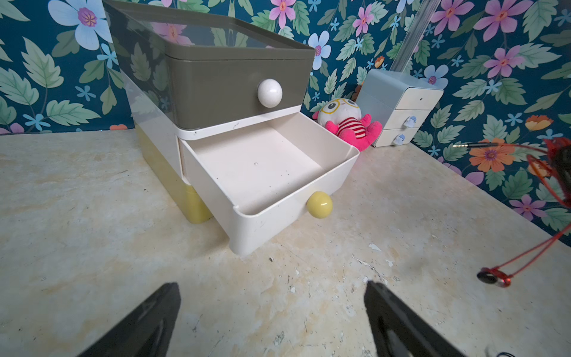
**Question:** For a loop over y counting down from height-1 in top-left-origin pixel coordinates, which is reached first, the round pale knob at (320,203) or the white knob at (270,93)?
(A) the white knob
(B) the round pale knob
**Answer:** B

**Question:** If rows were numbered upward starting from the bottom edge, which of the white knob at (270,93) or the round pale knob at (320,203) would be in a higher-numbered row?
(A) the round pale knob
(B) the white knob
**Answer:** B

